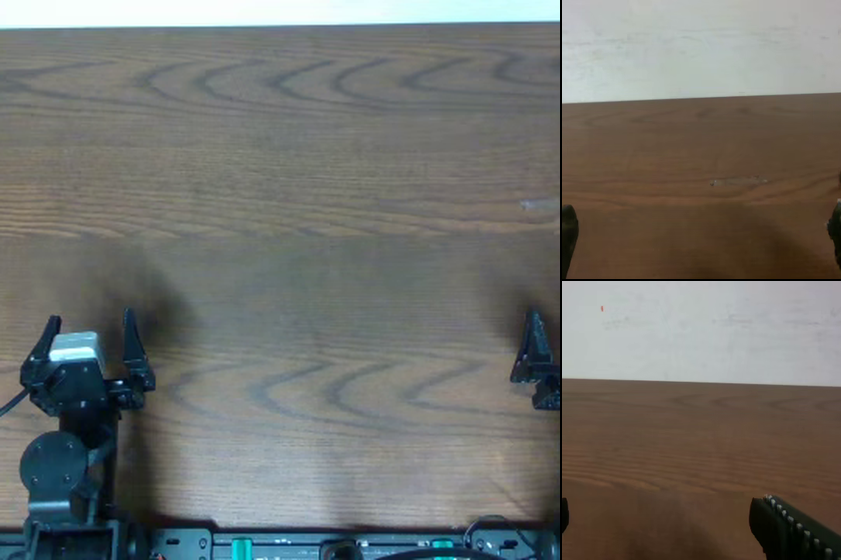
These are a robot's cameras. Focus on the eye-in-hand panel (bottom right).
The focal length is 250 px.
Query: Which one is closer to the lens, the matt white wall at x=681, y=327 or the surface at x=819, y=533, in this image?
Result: surface at x=819, y=533
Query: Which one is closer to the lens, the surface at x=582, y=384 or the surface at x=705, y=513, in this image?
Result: surface at x=705, y=513
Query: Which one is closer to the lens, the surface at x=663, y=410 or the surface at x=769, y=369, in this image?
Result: surface at x=663, y=410
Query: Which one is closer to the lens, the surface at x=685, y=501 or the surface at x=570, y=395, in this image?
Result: surface at x=685, y=501
